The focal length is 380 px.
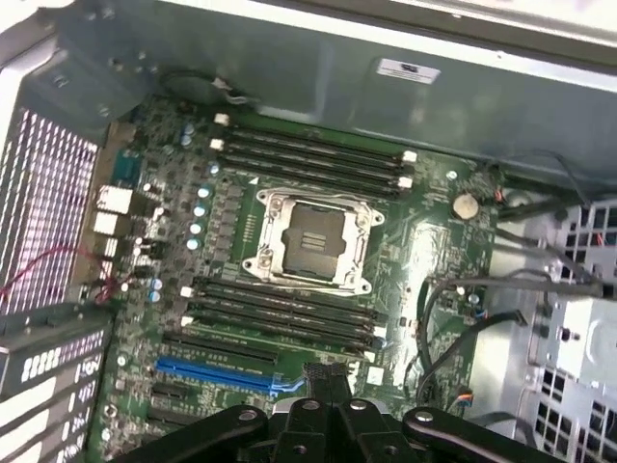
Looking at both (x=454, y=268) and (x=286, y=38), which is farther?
(x=454, y=268)

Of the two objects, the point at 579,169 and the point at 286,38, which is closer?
the point at 286,38

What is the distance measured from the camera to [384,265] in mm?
305

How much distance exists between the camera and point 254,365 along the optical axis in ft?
0.982

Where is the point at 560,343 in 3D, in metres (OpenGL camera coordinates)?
(0.150, -0.064, -0.223)

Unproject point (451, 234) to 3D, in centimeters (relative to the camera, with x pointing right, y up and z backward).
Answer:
(11.7, 0.1, -30.7)

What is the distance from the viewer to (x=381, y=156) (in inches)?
12.03

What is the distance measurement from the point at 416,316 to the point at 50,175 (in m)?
0.273

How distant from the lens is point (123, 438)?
296 millimetres

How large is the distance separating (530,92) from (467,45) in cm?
5.4

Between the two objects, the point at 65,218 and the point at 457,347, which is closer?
the point at 65,218

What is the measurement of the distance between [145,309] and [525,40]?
299mm

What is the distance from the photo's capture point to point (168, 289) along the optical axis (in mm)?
301

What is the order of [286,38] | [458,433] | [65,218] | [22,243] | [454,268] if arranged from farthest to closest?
[454,268]
[65,218]
[22,243]
[286,38]
[458,433]

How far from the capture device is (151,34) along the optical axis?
20.9 centimetres

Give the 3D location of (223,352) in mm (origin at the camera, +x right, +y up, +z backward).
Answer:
(-65, -90, -291)

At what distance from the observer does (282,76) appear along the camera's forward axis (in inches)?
9.26

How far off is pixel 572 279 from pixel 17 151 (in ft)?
1.266

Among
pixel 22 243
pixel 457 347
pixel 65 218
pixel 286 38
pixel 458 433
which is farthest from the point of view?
pixel 457 347

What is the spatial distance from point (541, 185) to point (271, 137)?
0.235m

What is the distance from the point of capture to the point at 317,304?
0.299 meters

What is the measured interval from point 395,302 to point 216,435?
23.3 centimetres

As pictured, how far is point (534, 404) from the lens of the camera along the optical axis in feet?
1.024
